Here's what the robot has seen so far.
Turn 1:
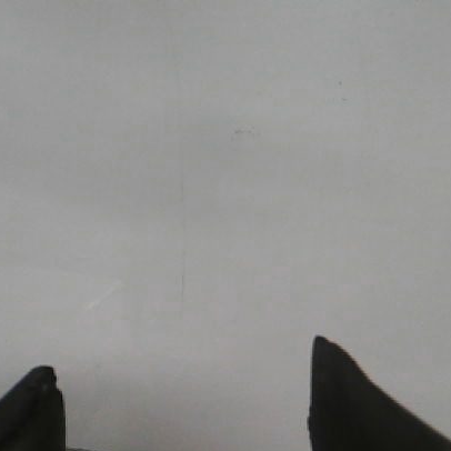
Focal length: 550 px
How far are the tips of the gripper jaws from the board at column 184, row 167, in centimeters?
roughly 19.6 cm
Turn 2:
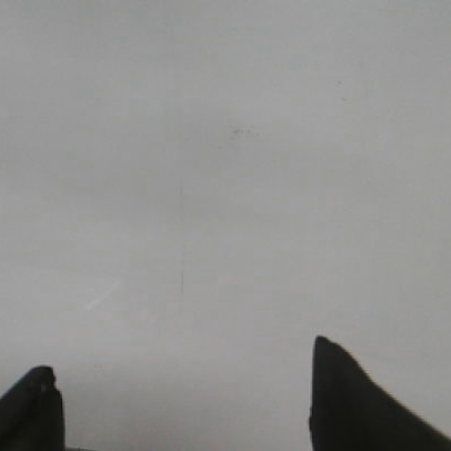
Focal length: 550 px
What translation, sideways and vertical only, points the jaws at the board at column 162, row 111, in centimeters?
1.3 cm left, then 4.0 cm up
